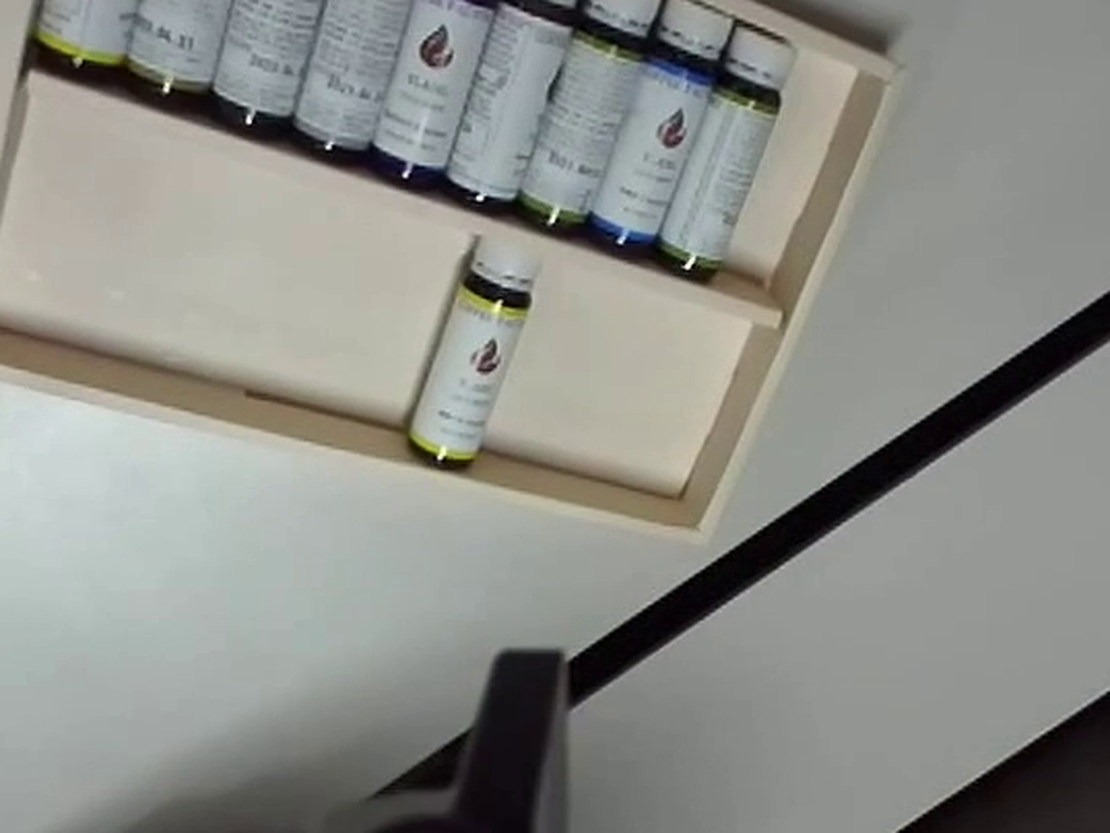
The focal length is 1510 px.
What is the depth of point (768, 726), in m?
0.62
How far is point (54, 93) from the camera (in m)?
0.43
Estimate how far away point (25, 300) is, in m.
0.47
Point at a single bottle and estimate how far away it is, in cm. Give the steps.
Pixel: (469, 365)
Opposite edges: (433, 465), (513, 244)
Size in the image = √((513 - 433)² + (465 - 244)²) = 235 px
Physical size ≈ 8.2 cm
Distance from the camera = focal length × physical size / size in the image = 1510 × 8.2 / 235 = 52.7 cm
